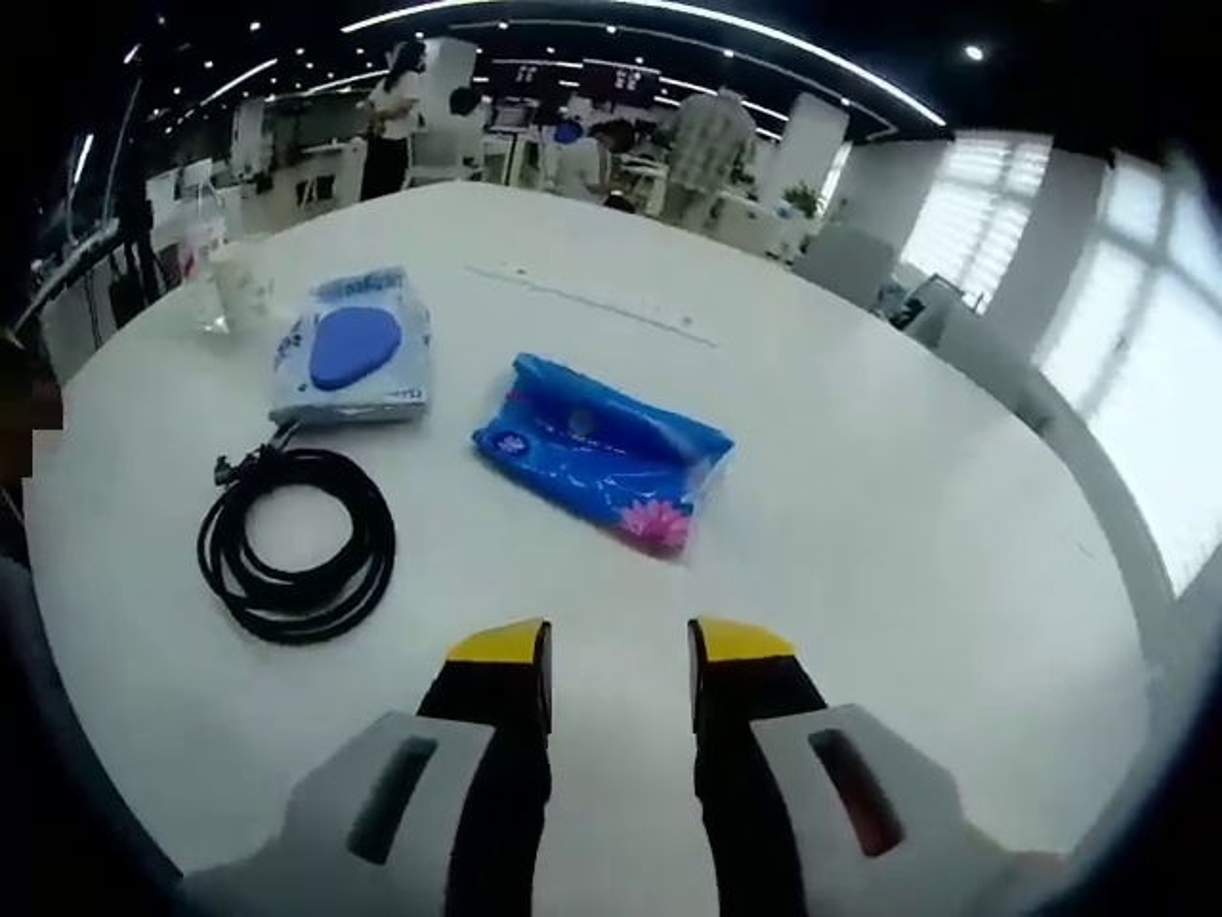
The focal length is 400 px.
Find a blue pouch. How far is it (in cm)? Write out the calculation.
Location: (625, 463)
Endpoints: (504, 403), (698, 498)
Size in the image = sqrt((698 - 504)^2 + (498 - 403)^2) = 216 px
True size: about 12.3 cm
Depth = focal length * true size / size in the image = 400 * 12.3 / 216 = 22.8 cm
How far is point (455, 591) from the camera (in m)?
0.163
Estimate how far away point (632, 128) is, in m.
1.945
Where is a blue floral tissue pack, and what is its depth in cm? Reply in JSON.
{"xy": [354, 362], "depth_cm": 23.6}
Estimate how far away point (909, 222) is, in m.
2.911
